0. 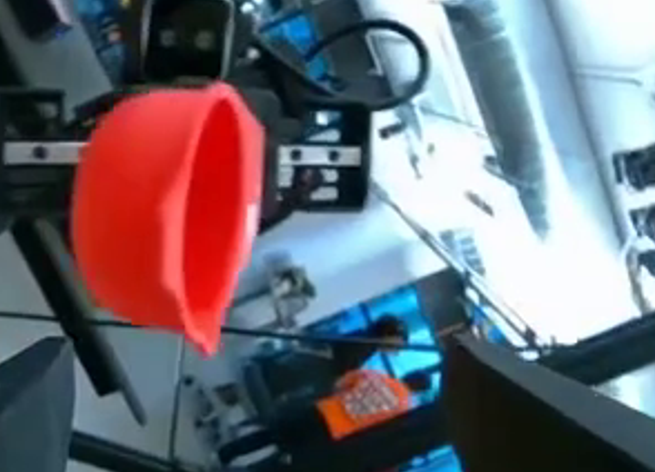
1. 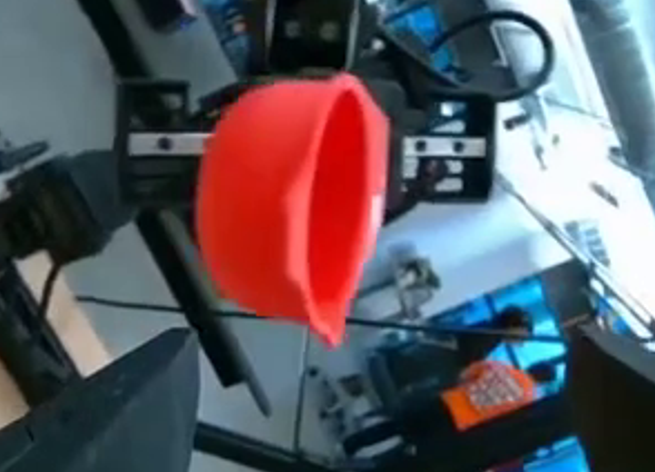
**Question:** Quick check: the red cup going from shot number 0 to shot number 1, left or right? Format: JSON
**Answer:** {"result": "right"}

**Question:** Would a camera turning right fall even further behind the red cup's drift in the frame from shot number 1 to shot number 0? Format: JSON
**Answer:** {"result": "yes"}

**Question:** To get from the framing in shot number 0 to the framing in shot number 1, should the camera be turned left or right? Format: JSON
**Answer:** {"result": "left"}

